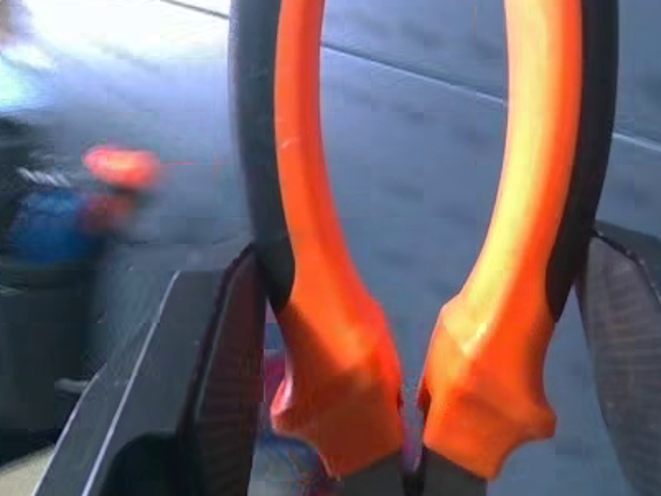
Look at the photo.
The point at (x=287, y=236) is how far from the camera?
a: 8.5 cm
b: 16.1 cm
a
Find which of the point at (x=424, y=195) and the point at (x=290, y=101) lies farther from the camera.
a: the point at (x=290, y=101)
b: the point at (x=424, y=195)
b
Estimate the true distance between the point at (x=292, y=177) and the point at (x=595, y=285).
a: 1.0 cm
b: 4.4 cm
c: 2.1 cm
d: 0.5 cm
b
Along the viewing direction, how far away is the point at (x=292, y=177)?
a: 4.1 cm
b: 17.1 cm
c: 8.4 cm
c
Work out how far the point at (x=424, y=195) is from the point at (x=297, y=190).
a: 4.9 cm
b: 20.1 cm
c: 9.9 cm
b
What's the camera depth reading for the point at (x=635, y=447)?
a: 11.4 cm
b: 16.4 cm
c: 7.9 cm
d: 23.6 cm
c
